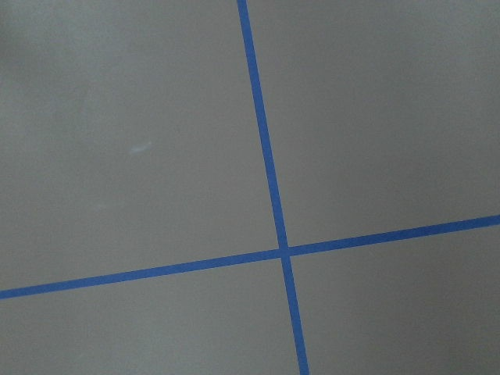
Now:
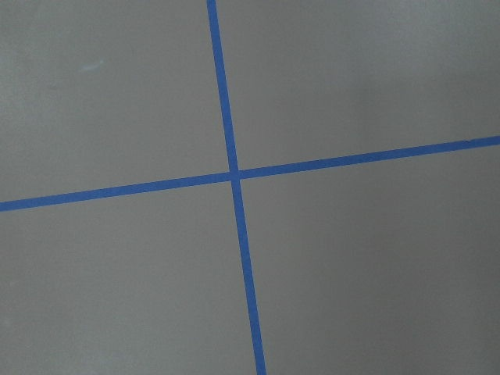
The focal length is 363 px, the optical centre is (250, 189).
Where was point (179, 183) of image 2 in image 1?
[229, 261]
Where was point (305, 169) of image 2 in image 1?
[357, 245]
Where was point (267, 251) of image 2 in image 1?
[319, 327]
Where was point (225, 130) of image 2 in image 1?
[273, 207]
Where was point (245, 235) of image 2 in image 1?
[297, 312]
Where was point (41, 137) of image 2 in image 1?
[98, 219]
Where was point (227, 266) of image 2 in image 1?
[280, 342]
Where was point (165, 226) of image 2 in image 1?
[217, 303]
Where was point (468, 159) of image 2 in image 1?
out of view
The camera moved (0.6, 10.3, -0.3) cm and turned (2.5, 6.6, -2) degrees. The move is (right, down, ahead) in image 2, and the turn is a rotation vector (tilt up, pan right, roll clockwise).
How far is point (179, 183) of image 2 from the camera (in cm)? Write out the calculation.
Match in image 1: (229, 261)
Lens distortion: small
Without the rotation = (229, 261) rotated by (-2.5, -6.6, 2) degrees = (183, 277)
Parallax in y = 277 - 183 = 94 px
Pixels from centre = 277 - 189 = 88 px
Depth = (focal length × move down - pixels from centre × move ahead) / parallax = (363 × 10.3 - 88 × (-0.3)) / 94 = (3738.9 - (-26.4)) / 94 = 3765.3 / 94 = 40.1 cm
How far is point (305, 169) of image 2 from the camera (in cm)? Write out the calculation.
Match in image 1: (357, 245)
Lens distortion: small
Without the rotation = (357, 245) rotated by (-2.5, -6.6, 2) degrees = (311, 263)
Parallax in y = 263 - 169 = 94 px
Pixels from centre = 263 - 189 = 74 px
Depth = (focal length × move down - pixels from centre × move ahead) / parallax = (363 × 10.3 - 74 × (-0.3)) / 94 = (3738.9 - (-22.2)) / 94 = 3761.1 / 94 = 40.0 cm
